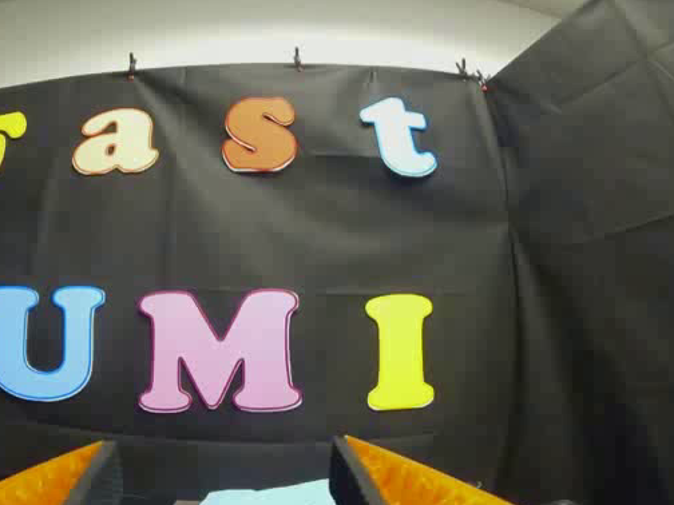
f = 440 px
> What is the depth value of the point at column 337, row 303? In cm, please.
95.7 cm
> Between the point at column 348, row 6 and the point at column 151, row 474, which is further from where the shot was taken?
the point at column 348, row 6
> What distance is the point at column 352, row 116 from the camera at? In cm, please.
114.6 cm
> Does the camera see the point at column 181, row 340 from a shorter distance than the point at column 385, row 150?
yep
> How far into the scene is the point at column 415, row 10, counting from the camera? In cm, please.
168.3 cm
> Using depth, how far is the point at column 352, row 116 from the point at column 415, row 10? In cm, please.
104.7 cm
